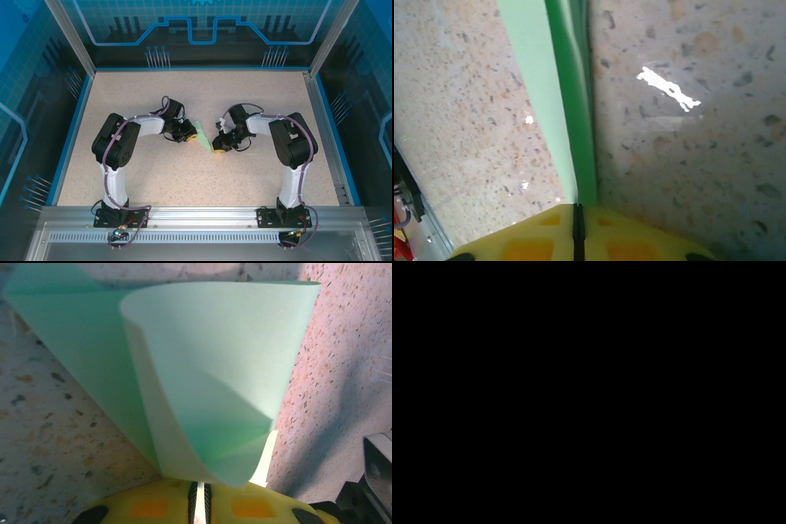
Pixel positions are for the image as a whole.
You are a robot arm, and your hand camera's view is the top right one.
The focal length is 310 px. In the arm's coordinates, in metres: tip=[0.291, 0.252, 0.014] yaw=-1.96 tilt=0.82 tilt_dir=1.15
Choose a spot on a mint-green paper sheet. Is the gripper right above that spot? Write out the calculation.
Mint-green paper sheet: pixel (517, 31)
Going straight down, the gripper lands at: (597, 208)
Offset right in the image ≈ -0.035 m
Offset up in the image ≈ 0.051 m
Image right, in the arm's axes = (cos(yaw), sin(yaw)) = (cos(-1.96), sin(-1.96)) = (-0.379, -0.925)
Image up, in the arm's axes = (-sin(yaw), cos(yaw)) = (0.925, -0.379)
Move = offset right * image right + offset up * image up = -0.035 * (-0.379, -0.925) + 0.051 * (0.925, -0.379) = (0.060, 0.013) m
Goal = tip + move = (0.291, 0.252) + (0.060, 0.013) = (0.351, 0.265) m
Distance to move = sqrt(0.060^2 + 0.013^2) = 0.061 m
Lined up (within 0.02 m)? 0.061 >= 0.02, so no
